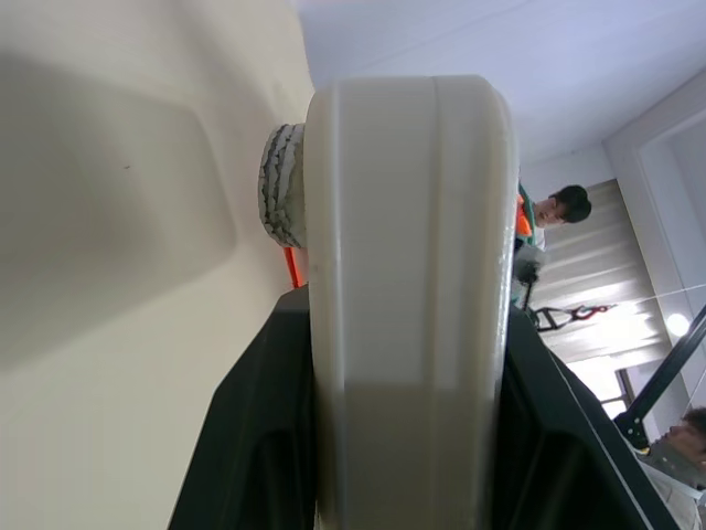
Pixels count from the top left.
How much is the distance from the point at x=130, y=82 to the box near x=408, y=277 (centimeters)? -> 20.3cm
How much is the distance from the point at x=577, y=388 to the point at x=421, y=292 (centimeters)? -> 2.6cm
How much is the distance from the point at x=489, y=457 to the point at x=414, y=219 (centimeters)? -> 3.6cm
How much is the distance from the point at x=221, y=187 to the point at x=83, y=163 (centimeters)? -> 9.8cm
Tell me how far into the scene the point at x=577, y=388 sits, measured from the camera. Answer in centimeters. -> 6.1cm
What's the camera depth reading for the box near x=408, y=277 (centimeters)? -> 6.1cm
For this image, is the point at x=414, y=219 less than 4cm away from the camera? Answer yes or no. -> no
